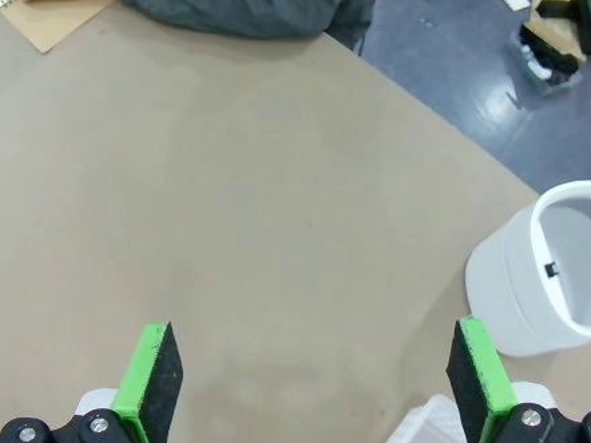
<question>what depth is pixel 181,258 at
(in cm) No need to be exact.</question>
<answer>About 46 centimetres.</answer>
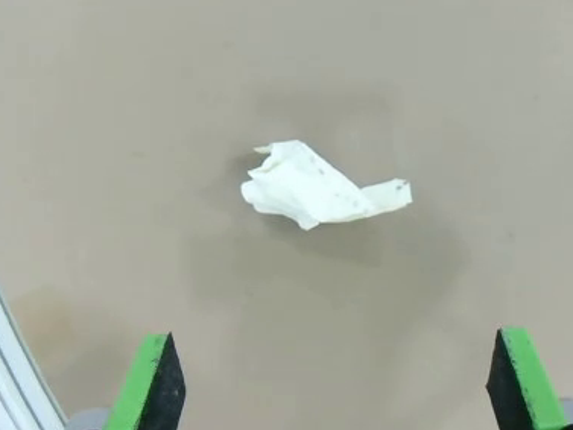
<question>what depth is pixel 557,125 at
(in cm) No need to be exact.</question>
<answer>About 31 centimetres.</answer>
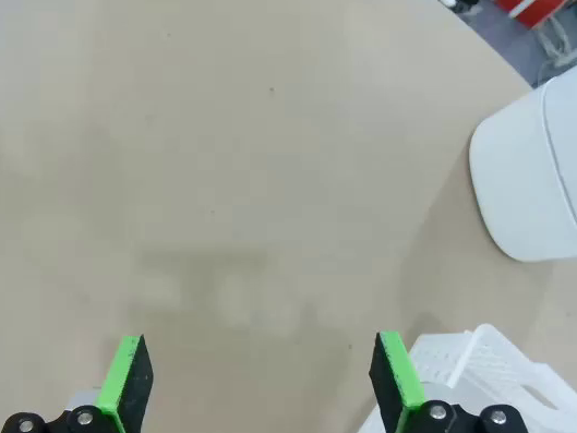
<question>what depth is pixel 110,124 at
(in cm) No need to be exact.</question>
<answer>About 24 centimetres.</answer>
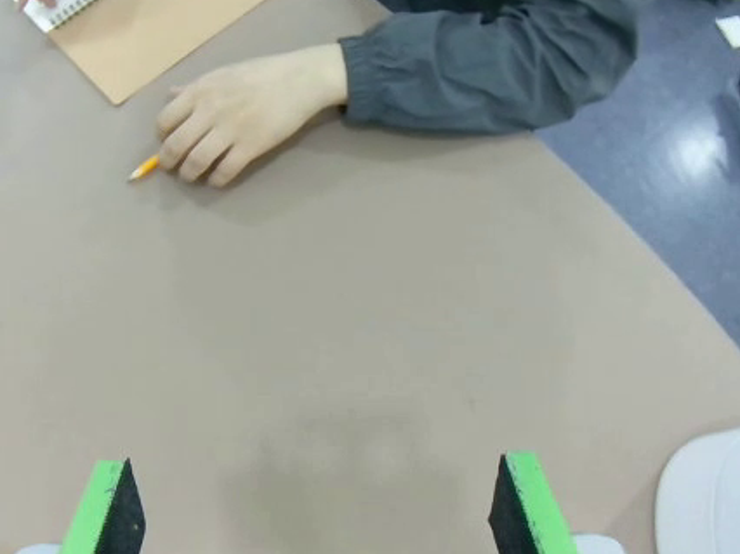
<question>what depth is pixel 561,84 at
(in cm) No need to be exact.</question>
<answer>About 49 centimetres.</answer>
